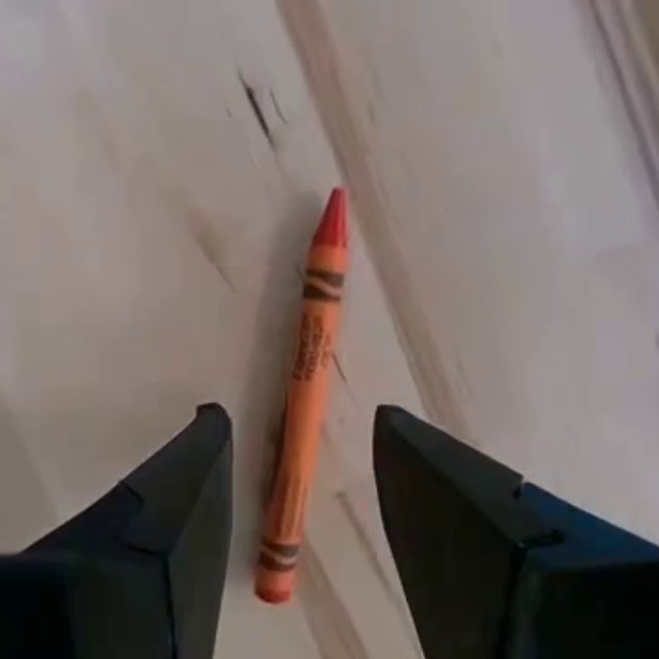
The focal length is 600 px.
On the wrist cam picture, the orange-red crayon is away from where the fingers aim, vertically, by 0.3 inches up.
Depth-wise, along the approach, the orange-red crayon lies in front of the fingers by 0.8 inches.
